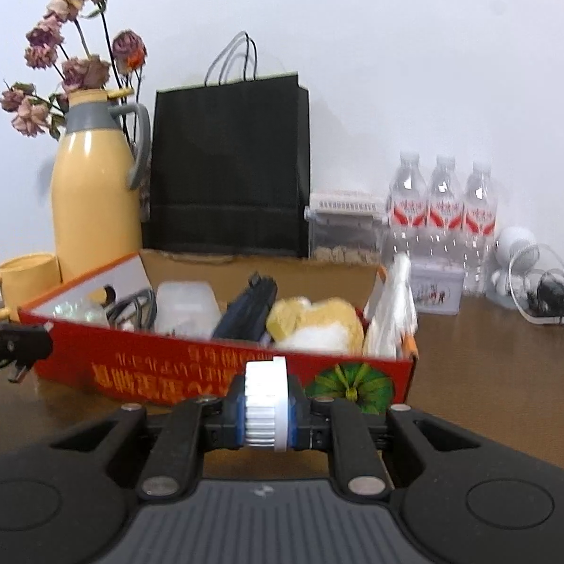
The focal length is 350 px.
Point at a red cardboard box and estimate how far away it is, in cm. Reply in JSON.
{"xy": [142, 367], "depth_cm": 24.4}
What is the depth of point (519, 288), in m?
0.484
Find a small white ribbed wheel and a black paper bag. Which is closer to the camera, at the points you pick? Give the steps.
Small white ribbed wheel: at (265, 390), depth ≈ 10.4 cm
Black paper bag: at (229, 185), depth ≈ 51.4 cm
Comparison: 10.4 < 51.4
Closer to the camera: small white ribbed wheel
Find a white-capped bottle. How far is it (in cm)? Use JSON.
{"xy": [481, 200], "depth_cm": 47.2}
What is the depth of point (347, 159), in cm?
55.7
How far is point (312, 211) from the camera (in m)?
0.435
